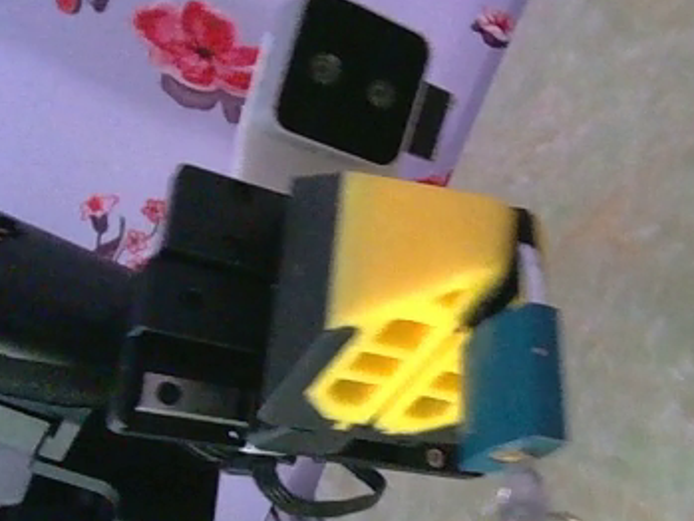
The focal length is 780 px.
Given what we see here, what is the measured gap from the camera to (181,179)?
0.206 metres

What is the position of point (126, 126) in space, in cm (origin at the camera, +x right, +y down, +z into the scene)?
(-18.2, -11.2, 69.2)

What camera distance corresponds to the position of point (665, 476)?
0.982ft

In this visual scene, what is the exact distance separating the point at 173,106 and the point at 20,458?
440 mm

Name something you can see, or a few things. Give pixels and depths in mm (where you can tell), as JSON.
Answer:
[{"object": "key", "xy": [518, 500]}, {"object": "teal padlock", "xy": [521, 384], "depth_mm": 127}]

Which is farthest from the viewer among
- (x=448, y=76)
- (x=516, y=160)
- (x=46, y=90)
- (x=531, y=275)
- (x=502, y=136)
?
(x=448, y=76)

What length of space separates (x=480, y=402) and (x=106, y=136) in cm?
61.0

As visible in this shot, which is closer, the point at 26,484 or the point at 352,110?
the point at 352,110

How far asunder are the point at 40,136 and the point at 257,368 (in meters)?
0.539

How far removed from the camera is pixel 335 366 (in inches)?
6.40

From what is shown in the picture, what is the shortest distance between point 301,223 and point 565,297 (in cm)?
27.7

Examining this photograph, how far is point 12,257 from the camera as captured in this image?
26.0 centimetres

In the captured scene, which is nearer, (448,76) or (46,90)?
(46,90)

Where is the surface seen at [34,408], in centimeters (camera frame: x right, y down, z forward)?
(-10.6, 5.1, 28.1)

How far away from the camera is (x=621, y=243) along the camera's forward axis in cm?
39.5

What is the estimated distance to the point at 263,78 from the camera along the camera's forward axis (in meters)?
0.229

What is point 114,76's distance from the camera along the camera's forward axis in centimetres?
68.5

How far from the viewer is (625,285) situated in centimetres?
37.7
